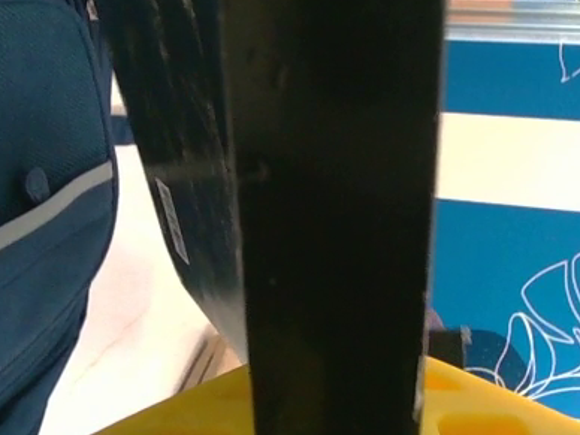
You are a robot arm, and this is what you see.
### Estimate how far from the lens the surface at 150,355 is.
571 mm

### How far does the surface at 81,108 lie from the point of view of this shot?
308 mm

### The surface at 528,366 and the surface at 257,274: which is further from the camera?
the surface at 528,366

